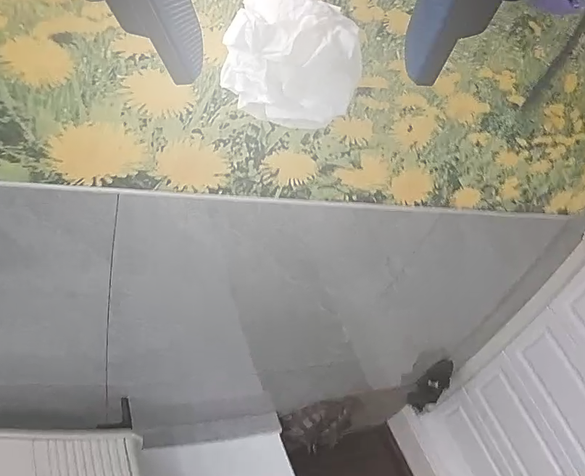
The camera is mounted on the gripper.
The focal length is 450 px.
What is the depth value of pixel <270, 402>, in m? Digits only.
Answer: 1.70
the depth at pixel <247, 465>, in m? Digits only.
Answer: 1.59
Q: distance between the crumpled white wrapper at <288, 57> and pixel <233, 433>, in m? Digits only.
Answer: 1.75
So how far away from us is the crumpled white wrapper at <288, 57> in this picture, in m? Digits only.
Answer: 0.15
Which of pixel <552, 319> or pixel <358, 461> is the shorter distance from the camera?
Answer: pixel <552, 319>
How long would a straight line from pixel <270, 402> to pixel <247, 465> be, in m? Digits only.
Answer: 0.28
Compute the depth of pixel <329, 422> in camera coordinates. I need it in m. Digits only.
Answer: 1.88
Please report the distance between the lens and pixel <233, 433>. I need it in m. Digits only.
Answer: 1.66
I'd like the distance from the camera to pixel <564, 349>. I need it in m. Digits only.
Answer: 1.74
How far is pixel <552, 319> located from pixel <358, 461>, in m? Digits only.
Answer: 1.32
